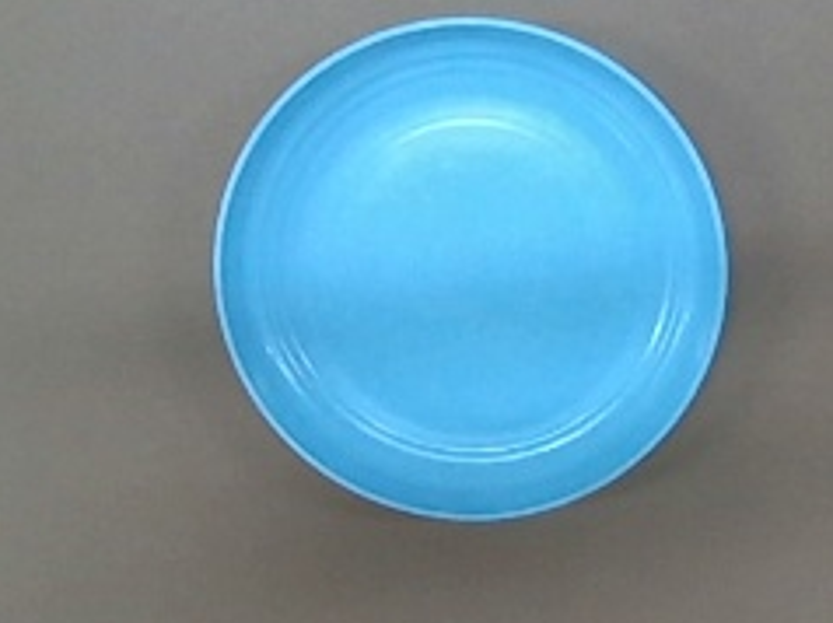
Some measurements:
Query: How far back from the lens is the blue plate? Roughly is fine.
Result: ~540 millimeters
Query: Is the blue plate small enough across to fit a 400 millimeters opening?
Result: Yes
